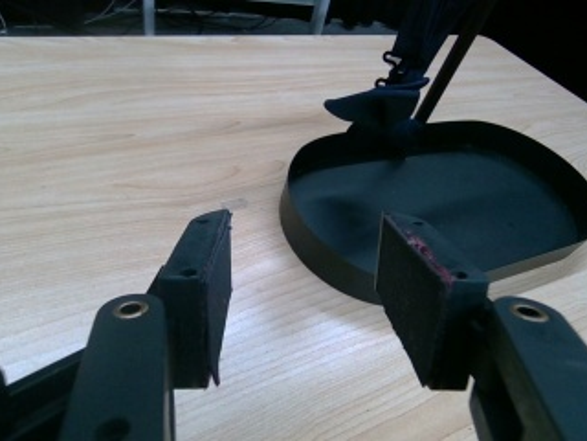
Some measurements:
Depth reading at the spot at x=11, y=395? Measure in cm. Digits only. 5.4
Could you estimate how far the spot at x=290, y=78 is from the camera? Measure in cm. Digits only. 45.1
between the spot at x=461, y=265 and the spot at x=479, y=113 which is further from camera spot at x=479, y=113
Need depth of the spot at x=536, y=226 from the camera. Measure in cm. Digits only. 36.6
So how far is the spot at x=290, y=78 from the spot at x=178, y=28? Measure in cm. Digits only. 163.6
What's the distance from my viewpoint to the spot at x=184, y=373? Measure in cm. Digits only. 7.7
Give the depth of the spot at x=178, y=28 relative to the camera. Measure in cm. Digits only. 181.5
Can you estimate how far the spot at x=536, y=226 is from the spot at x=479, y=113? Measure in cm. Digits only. 19.0
